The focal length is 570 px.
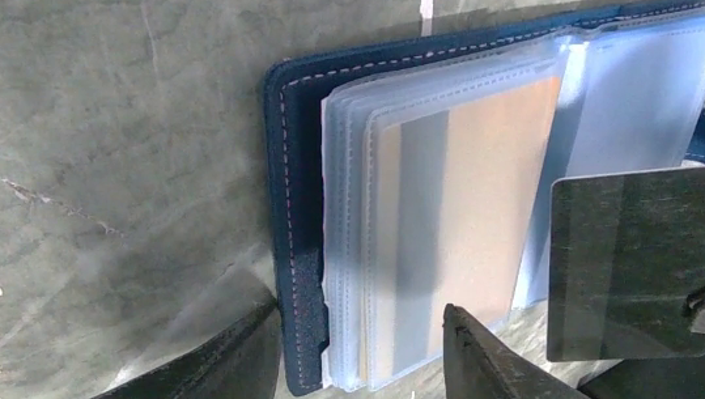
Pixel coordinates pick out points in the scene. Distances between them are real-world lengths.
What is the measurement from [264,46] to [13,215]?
5.6 cm

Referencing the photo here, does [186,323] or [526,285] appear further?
[526,285]

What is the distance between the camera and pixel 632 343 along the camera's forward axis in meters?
0.180

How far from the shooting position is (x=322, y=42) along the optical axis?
11.9 centimetres

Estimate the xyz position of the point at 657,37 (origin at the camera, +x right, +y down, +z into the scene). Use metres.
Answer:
(0.084, -0.044, 0.154)

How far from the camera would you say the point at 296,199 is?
129 millimetres

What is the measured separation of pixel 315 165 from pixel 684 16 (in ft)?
0.380

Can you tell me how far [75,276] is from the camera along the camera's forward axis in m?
0.117

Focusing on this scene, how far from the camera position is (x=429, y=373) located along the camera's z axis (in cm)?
20.7

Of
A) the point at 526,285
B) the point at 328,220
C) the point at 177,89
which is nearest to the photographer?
the point at 177,89

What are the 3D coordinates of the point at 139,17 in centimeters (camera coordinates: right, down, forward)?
(-3.6, -3.0, 10.0)

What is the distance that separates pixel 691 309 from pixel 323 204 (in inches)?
4.79

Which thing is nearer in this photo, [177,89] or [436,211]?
[177,89]

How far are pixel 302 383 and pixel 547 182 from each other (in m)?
0.093

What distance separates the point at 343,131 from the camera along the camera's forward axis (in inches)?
4.66

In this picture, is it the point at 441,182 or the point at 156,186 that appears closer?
the point at 156,186

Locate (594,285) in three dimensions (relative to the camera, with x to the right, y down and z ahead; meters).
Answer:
(0.074, 0.027, 0.168)

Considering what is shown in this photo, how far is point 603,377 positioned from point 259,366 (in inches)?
9.18

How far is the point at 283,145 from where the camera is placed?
12.1 centimetres

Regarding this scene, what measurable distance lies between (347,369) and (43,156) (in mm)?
96

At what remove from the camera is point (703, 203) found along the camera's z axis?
0.147m

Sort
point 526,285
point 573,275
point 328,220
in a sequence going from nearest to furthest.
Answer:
point 328,220 → point 573,275 → point 526,285

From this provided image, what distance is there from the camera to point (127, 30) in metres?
0.100
